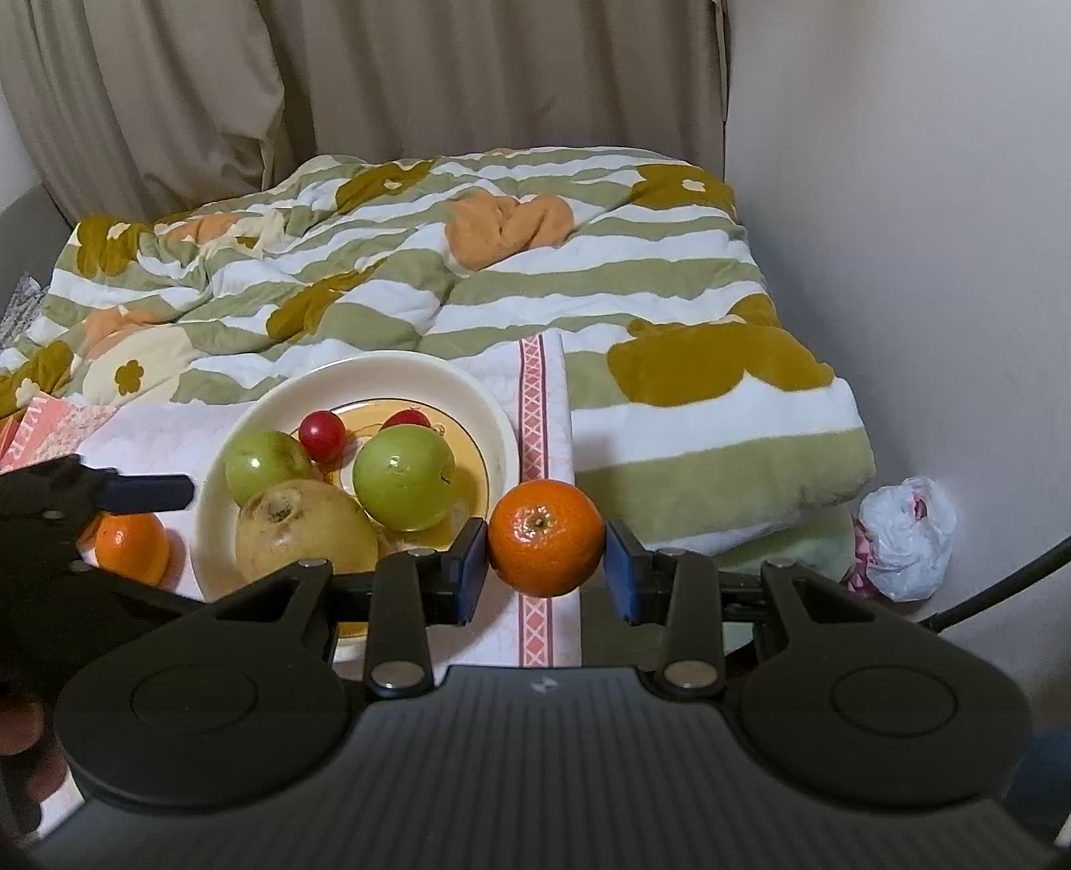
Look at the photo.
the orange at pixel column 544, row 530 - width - 3.1 cm.
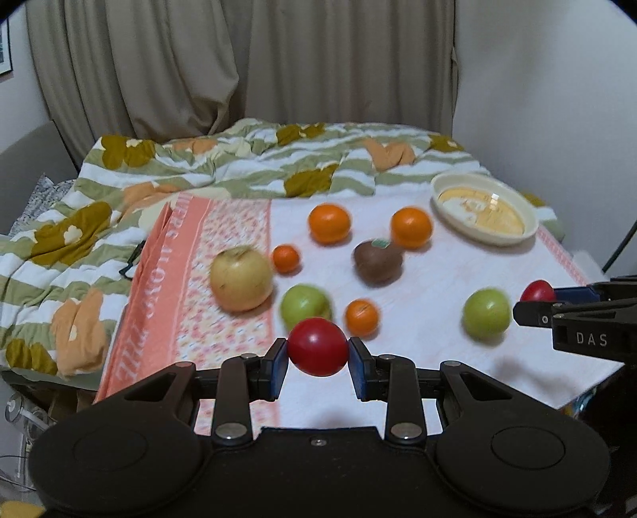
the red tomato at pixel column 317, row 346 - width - 3.1 cm.
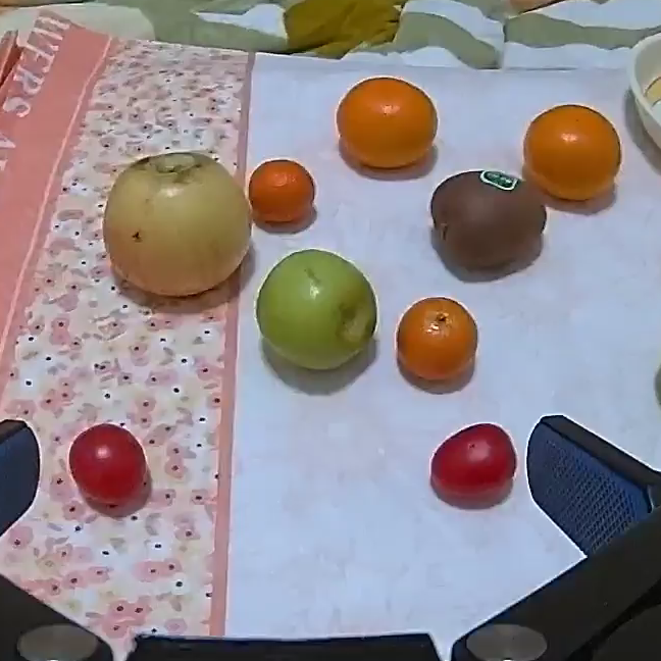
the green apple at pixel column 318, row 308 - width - 5.2 cm.
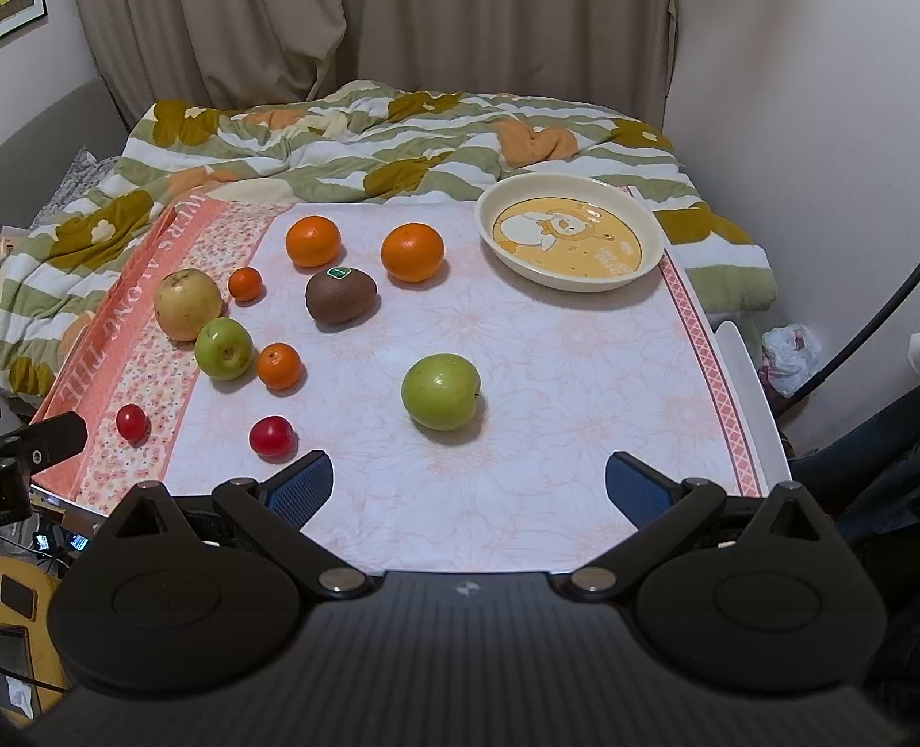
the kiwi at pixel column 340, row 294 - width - 6.3 cm.
